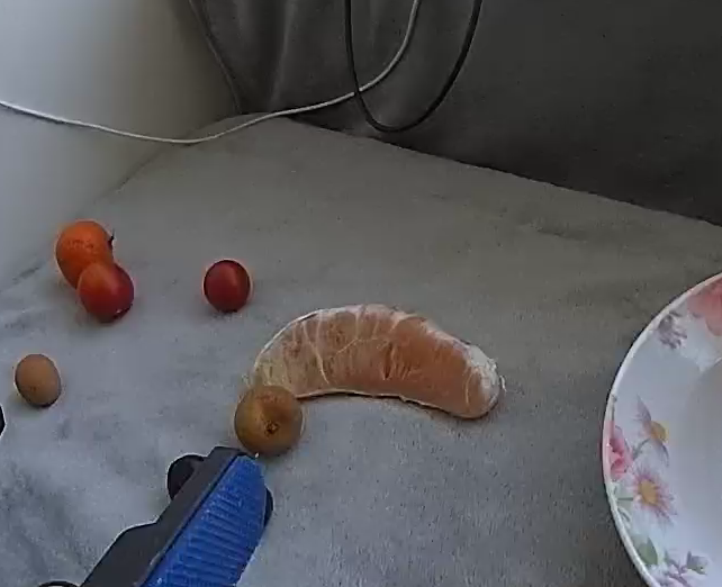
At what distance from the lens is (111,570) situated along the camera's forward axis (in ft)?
0.28

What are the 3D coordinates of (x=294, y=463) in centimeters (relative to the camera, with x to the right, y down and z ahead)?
(-2.9, 6.8, 27.3)

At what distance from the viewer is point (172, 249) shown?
0.41m

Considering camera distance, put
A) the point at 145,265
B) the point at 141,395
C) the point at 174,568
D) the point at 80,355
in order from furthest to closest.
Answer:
1. the point at 145,265
2. the point at 80,355
3. the point at 141,395
4. the point at 174,568

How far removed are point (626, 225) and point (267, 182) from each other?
0.22m

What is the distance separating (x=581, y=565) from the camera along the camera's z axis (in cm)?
20.7

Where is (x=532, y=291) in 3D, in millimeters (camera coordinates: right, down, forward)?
(77, -1, 306)

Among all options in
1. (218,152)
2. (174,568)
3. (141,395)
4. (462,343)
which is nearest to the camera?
(174,568)

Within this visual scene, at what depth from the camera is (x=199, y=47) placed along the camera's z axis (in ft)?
1.68

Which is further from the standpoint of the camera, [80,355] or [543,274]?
[80,355]

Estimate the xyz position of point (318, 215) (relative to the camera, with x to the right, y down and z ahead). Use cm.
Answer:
(-2.4, -4.4, 39.3)

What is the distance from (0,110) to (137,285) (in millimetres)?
159

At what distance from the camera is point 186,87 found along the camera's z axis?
51.2cm

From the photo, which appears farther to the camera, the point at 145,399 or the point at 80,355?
the point at 80,355

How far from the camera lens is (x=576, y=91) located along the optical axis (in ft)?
1.12

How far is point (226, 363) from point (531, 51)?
0.726 ft

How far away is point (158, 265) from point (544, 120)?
9.34 inches

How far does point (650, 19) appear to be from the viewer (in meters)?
0.28

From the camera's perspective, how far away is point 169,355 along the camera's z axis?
338mm

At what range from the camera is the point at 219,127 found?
509 mm

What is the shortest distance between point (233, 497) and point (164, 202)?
1.215 ft

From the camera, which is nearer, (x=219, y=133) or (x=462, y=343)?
(x=462, y=343)

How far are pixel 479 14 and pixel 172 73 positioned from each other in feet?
0.85
